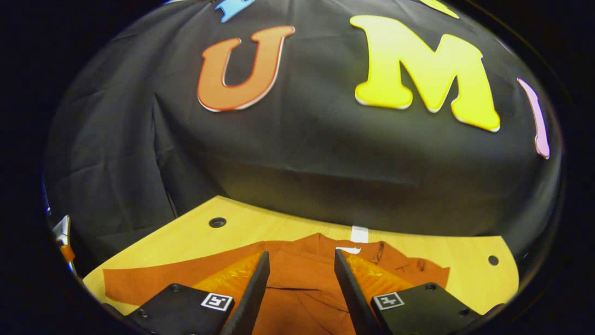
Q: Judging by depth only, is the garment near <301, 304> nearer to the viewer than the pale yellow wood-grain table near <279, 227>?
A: yes
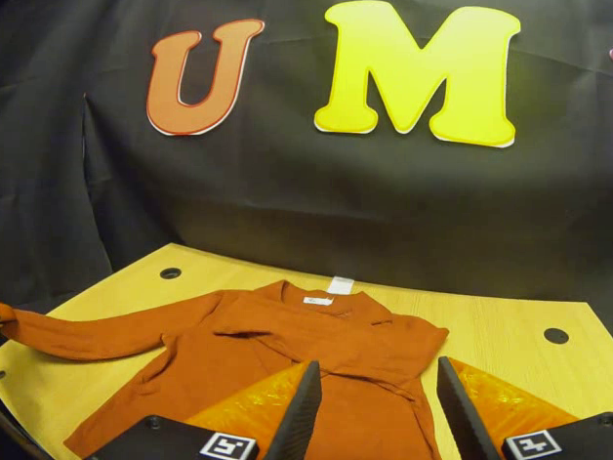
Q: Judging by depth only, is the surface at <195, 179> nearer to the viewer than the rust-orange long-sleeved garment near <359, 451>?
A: no
